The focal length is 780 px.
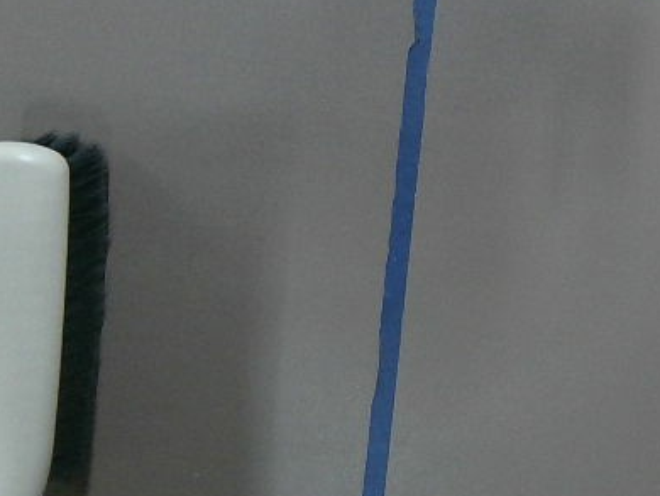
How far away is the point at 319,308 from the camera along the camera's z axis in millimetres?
353

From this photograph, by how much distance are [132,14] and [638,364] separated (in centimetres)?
27.3

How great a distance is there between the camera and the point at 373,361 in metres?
0.35

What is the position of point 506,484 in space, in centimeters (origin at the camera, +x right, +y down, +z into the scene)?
(8.0, 10.8, 35.3)

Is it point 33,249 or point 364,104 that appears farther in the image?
point 364,104

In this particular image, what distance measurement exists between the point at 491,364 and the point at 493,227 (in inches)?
2.44

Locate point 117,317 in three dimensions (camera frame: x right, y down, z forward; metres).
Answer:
(-0.094, 0.031, 0.359)

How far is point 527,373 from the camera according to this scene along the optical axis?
349 millimetres

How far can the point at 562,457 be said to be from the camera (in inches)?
13.80

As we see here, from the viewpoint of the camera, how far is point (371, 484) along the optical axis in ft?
1.17

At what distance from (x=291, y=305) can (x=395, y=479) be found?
9.2cm

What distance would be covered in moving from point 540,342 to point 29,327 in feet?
0.70

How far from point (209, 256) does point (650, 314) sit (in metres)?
0.20

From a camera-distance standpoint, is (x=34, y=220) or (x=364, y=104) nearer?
(x=34, y=220)

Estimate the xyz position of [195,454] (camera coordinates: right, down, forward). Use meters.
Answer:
(-0.060, 0.093, 0.362)

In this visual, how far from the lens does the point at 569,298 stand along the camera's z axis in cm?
34.5

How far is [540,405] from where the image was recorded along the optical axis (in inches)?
13.75

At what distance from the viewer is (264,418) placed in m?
0.36

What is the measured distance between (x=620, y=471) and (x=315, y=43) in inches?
9.30

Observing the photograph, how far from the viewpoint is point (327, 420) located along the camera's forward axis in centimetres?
35.7
